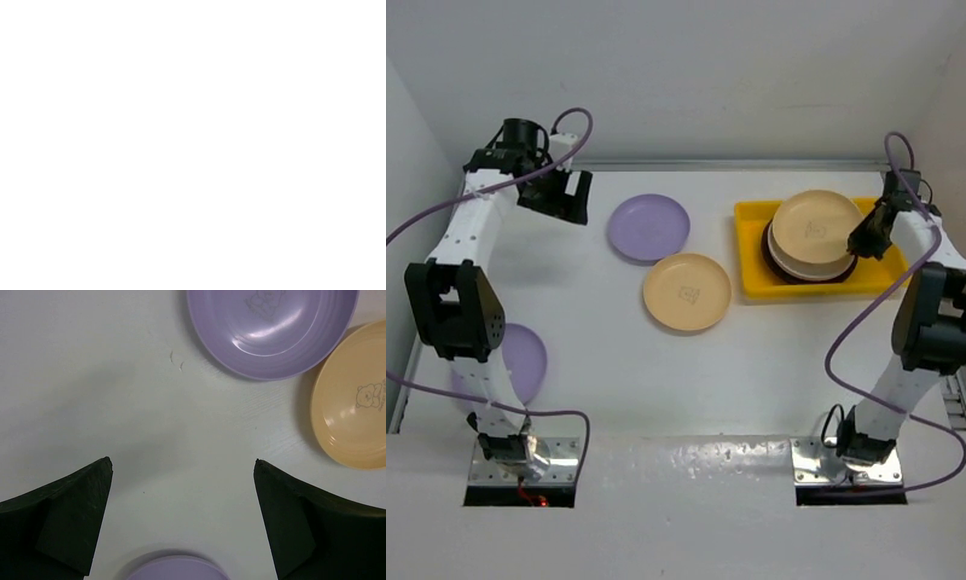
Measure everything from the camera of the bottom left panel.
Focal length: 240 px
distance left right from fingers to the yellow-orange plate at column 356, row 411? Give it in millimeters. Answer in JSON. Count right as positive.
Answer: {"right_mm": 233}
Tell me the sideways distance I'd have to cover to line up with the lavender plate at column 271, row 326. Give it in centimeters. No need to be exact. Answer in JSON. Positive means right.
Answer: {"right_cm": 10}
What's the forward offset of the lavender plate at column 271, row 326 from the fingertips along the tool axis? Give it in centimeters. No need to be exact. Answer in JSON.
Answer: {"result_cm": 21}
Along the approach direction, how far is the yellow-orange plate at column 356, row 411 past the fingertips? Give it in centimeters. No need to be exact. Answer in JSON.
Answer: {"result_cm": 15}
